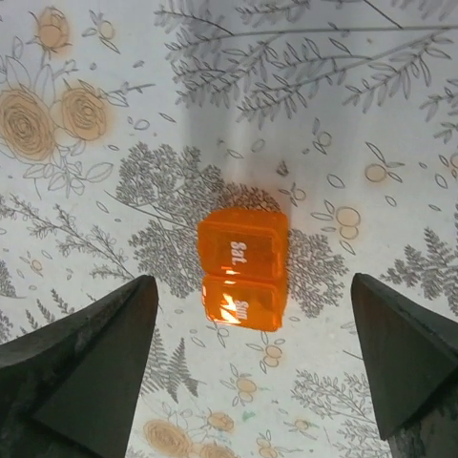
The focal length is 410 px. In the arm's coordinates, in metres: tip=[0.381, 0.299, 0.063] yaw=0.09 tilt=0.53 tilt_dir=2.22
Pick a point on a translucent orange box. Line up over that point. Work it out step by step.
Translucent orange box: pixel (241, 245)
Where the gripper would land: (280, 240)
Gap right in the image ≈ -0.016 m
Gap up in the image ≈ -0.005 m
Image right, in the arm's axes = (cos(yaw), sin(yaw)) = (cos(0.09), sin(0.09)) = (0.996, 0.090)
Image up, in the arm's axes = (-sin(yaw), cos(yaw)) = (-0.090, 0.996)
Move = gap right × image right + gap up × image up = -0.016 × (0.996, 0.090) + (-0.005) × (-0.090, 0.996) = (-0.015, -0.006) m
Target = tip + move = (0.381, 0.299) + (-0.015, -0.006) = (0.366, 0.293) m
Distance to move = √((-0.015)² + (-0.006)²) = 0.016 m
Lined up to begin with (within 0.02 m)? 0.016 < 0.02, so yes
